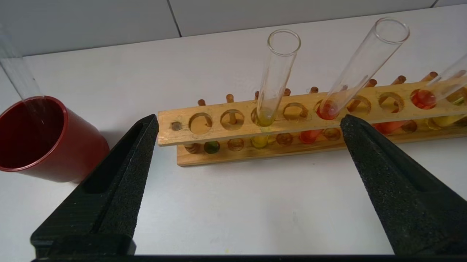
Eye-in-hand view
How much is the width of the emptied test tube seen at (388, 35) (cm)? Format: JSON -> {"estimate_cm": 2}
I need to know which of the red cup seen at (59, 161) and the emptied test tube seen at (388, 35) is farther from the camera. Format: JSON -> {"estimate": "red cup"}
